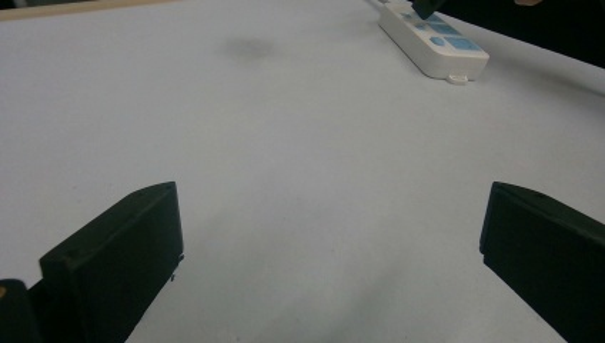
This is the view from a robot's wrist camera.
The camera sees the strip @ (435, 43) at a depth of three hundred forty-three millimetres.
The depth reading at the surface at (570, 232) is sixty-seven millimetres.
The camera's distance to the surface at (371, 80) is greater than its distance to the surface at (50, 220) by one hundred sixty millimetres.
